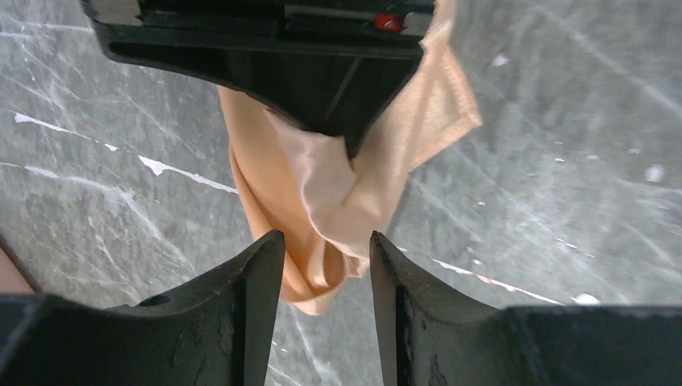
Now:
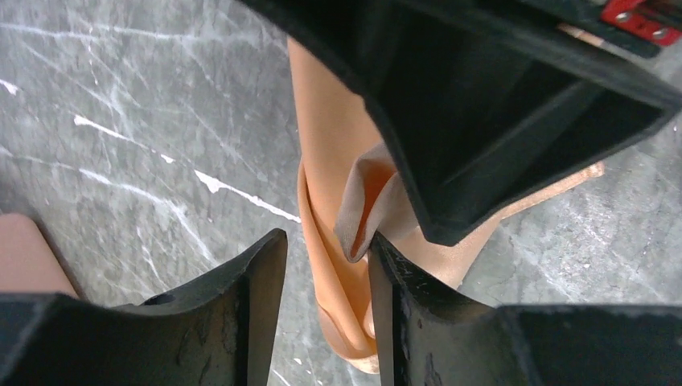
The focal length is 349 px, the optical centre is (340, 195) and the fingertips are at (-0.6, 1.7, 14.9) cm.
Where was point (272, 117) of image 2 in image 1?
[204, 99]
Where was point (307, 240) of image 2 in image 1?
[243, 204]
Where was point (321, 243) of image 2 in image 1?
[258, 209]
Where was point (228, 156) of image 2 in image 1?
[168, 139]
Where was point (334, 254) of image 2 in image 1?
[273, 218]
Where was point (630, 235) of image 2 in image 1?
[509, 172]
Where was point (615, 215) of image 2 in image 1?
[497, 157]
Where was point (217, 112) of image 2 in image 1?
[153, 98]
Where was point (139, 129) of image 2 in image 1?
[81, 121]
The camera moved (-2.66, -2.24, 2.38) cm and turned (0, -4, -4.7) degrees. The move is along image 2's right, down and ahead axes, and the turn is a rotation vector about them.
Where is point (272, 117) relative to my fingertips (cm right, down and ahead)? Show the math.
Match in image 1: (204, 99)
Lens distortion: small
Corrected for the turn = (204, 99) rotated by (0, 4, 4.7) degrees = (239, 92)
Disparity in x = 239 - 272 = -33 px
Pixels from centre = 239 - 340 = -101 px
Depth = (focal length * move right - pixels from centre * move ahead) / disparity = (349 * (-2.66) - (-101) * 2.38) / (-33) = (-928.34 - (-240.38)) / (-33) = -687.96 / (-33) = 20.8 cm
Right of the camera = (x - centre x) * depth / focal length = (272 - 340) * 20.8 / 349 = -4.1 cm
Down from the camera = (y - centre y) * depth / focal length = (117 - 195) * 20.8 / 349 = -4.6 cm
Offset = (right, down, depth) - fingertips = (-4.1, -4.6, 20.8) - (-0.6, 1.7, 14.9) = (-3.5, -6.3, 5.9) cm
Is that point where the fingertips would close? no
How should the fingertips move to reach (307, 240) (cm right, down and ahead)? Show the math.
Match in image 1: (243, 204)
Lens distortion: small
Corrected for the turn = (243, 204) rotated by (0, 4, 4.7) degrees = (268, 197)
Disparity in y = 197 - 240 = -43 px
Pixels from centre = 197 - 195 = 2 px
Depth = (focal length * move down - pixels from centre * move ahead) / disparity = (349 * (-2.24) - 2 * 2.38) / (-43) = (-781.76 - 4.76) / (-43) = -786.52 / (-43) = 18.3 cm
Right of the camera = (x - centre x) * depth / focal length = (307 - 340) * 18.3 / 349 = -1.7 cm
Down from the camera = (y - centre y) * depth / focal length = (240 - 195) * 18.3 / 349 = 2.4 cm
Offset = (right, down, depth) - fingertips = (-1.7, 2.4, 18.3) - (-0.6, 1.7, 14.9) = (-1.1, 0.7, 3.4) cm
Is that point where the fingertips would close? no
